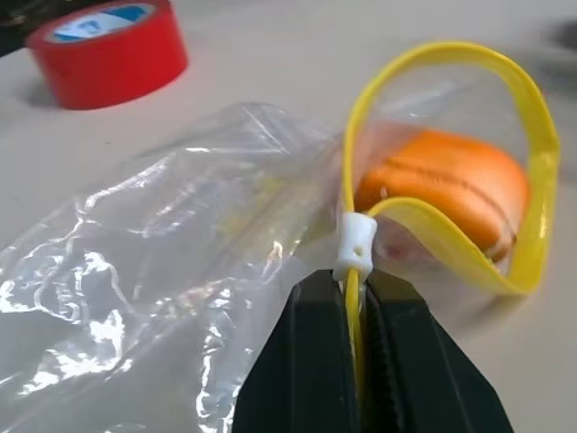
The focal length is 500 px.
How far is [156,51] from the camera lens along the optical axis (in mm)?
363

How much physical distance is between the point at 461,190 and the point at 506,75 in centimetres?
3.9

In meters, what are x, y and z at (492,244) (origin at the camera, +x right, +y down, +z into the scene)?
(0.061, 0.009, 0.149)

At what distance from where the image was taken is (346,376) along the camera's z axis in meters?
0.063

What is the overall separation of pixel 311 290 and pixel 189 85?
1.016 feet

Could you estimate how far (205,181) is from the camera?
23.0 cm

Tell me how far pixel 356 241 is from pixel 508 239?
0.263 feet

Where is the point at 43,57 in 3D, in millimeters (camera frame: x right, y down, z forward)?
(-171, -111, 357)

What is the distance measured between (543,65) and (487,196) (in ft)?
0.555

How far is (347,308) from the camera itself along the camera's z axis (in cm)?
8.2

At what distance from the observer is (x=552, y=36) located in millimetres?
303

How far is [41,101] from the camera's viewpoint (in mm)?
399

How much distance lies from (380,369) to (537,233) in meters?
0.121

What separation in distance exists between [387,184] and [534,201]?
0.055 meters

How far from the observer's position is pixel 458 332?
15.3 cm

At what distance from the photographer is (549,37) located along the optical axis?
302mm

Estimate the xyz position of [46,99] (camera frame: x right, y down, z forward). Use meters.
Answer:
(-0.191, -0.092, 0.402)

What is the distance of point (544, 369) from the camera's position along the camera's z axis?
13.8 centimetres
